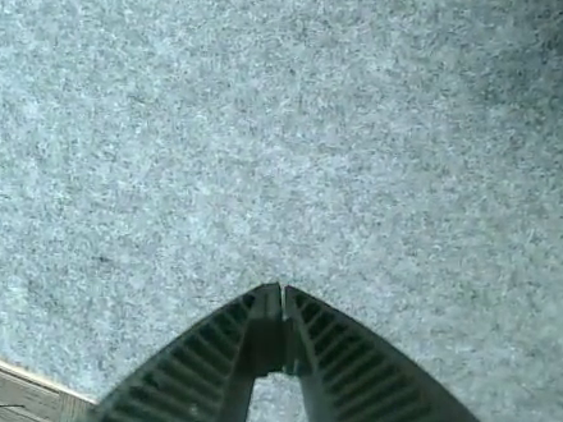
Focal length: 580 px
The camera sees pixel (36, 203) at a depth of 0.294 m.
The estimated depth of pixel (67, 0) from the camera is 0.268 m.
The distance separating pixel (18, 406) and pixel (67, 0) is roughly 1.192 m.
By my estimate, pixel (425, 247) is 0.244 m from the camera.
The distance from pixel (36, 203) to pixel (237, 156) is 0.109 m.
Weighing pixel (237, 156) against pixel (18, 406) for camera distance, the nearer is pixel (237, 156).
From the viewpoint of this photo, pixel (223, 14) is 0.249 m away.
